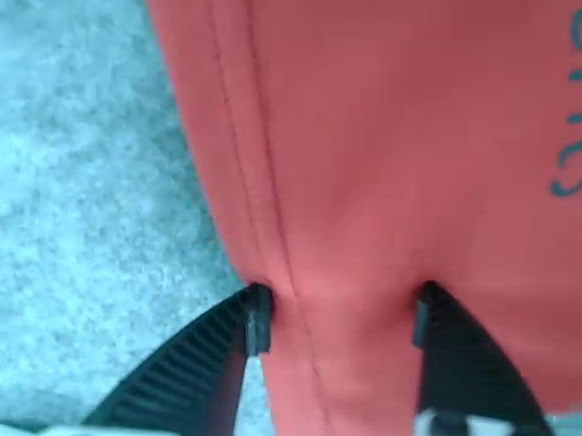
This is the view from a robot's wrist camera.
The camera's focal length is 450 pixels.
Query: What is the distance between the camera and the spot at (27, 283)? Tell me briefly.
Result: About 111 mm.
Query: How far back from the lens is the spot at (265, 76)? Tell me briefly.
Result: That's 92 mm.
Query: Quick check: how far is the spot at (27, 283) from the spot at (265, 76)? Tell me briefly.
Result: Somewhere around 76 mm.
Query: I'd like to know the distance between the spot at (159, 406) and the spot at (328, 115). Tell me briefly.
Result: Looks like 66 mm.
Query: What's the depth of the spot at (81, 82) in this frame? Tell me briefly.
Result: It's roughly 90 mm from the lens.
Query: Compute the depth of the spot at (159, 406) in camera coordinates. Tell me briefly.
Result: The camera is 86 mm from the spot at (159, 406).
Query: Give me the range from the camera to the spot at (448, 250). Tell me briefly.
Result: Approximately 113 mm.
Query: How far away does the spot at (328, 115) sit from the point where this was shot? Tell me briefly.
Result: Approximately 94 mm.
